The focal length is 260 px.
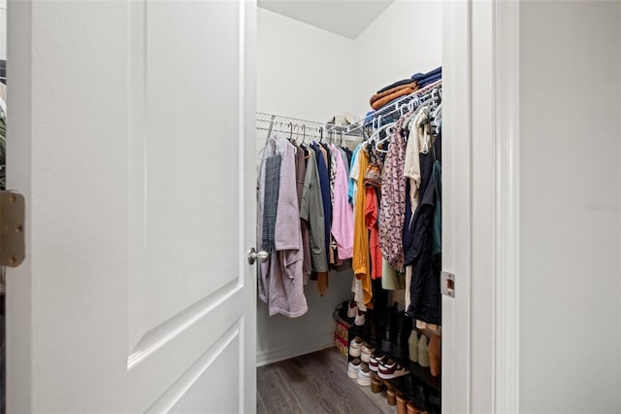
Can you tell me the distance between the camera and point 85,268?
31cm

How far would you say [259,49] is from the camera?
1849mm

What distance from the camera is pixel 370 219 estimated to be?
1.41 meters

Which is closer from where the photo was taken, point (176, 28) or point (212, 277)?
point (176, 28)

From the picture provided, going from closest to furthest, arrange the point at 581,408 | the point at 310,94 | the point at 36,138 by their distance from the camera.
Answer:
1. the point at 36,138
2. the point at 581,408
3. the point at 310,94

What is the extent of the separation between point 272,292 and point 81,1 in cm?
140

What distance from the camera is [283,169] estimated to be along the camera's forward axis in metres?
1.48

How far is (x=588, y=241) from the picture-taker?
0.84 m

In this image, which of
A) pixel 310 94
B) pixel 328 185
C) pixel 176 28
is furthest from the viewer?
pixel 310 94

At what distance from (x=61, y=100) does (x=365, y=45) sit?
225 centimetres

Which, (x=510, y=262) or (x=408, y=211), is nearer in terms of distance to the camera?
(x=510, y=262)

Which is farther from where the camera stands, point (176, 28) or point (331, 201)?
point (331, 201)

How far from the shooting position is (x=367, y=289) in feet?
4.59

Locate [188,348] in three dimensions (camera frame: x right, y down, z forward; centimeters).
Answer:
(-24, 28, 52)

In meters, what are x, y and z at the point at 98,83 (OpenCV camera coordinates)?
(-0.26, -0.15, 0.32)

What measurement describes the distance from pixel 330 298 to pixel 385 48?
1926 mm

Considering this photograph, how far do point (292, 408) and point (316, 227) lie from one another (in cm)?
100

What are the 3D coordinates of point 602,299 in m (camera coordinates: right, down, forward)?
(0.98, 0.31, 0.88)

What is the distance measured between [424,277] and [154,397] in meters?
0.91

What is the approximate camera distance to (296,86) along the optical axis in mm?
1981

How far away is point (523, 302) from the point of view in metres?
0.66

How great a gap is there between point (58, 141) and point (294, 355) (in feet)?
6.74

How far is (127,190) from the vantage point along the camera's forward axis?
374mm
